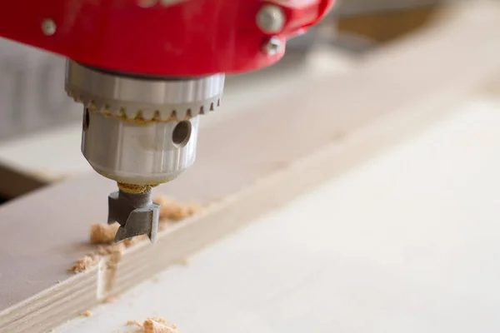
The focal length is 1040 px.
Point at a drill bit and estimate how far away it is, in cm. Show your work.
Position in the image: (133, 212)
Endpoints: (118, 184), (153, 242)
Apparent size = √((153 - 118)² + (242 - 184)²) = 68 px
Actual size ≈ 2.4 cm
Distance = focal length × actual size / apparent size = 1040 × 2.4 / 68 = 36.7 cm
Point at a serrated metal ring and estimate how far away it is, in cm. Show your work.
Position in the image: (142, 93)
Endpoints: (66, 86), (219, 100)
Apparent size = √((219 - 66)² + (100 - 86)²) = 154 px
Actual size ≈ 5.1 cm
Distance = focal length × actual size / apparent size = 1040 × 5.1 / 154 = 34.4 cm
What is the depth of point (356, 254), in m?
0.49
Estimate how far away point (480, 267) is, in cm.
49.0
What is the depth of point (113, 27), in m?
0.33
